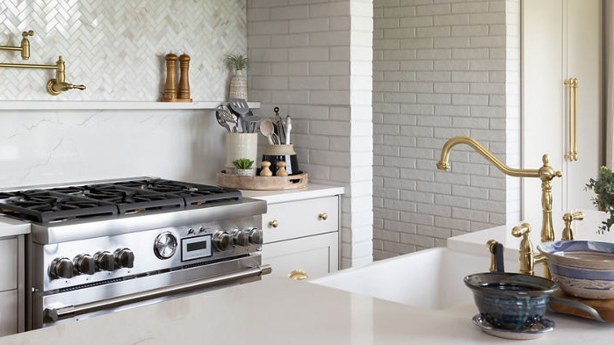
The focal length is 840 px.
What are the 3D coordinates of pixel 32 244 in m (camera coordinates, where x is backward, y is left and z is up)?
(-2.72, 0.90, -0.24)

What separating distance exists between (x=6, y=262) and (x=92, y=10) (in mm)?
1421

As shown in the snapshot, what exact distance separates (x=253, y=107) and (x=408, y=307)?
8.91 ft

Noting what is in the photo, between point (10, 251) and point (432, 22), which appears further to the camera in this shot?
point (432, 22)

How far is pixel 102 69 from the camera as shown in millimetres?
3733

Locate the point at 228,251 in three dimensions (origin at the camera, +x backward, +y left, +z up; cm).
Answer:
(-337, 32, -32)

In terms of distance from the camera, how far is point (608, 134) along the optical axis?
237 inches

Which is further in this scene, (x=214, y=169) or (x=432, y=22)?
(x=432, y=22)

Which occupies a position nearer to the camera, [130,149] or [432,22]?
[130,149]

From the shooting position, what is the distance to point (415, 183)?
18.0 feet

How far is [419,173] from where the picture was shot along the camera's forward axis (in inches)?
216

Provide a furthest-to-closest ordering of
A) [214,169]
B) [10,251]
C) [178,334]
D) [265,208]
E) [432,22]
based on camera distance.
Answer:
[432,22] > [214,169] > [265,208] > [10,251] > [178,334]

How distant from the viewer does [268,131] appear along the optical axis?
4.10 meters

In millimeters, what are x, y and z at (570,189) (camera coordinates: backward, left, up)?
(-5779, -1765, -110)

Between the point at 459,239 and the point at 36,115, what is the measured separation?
1.93 m

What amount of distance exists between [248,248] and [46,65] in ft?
3.80

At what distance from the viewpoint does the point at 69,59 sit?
142 inches

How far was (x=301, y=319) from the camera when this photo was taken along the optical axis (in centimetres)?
163

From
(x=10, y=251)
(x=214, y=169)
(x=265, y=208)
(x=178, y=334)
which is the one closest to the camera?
(x=178, y=334)

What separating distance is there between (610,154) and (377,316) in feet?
15.6

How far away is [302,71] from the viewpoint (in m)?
4.18

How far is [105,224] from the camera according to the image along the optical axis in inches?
112

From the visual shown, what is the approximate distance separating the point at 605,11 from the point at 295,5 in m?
2.92
